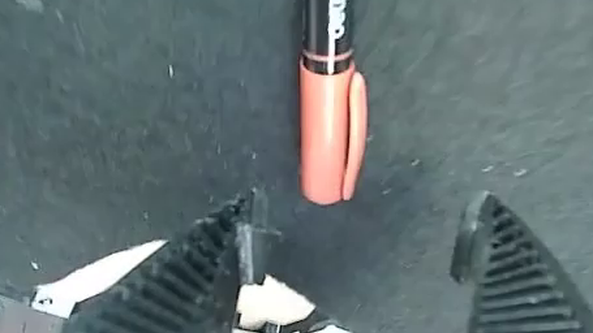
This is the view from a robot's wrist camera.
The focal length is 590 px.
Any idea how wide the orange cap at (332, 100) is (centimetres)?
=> approx. 1.7 cm
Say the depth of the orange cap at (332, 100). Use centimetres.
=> approx. 14.2 cm
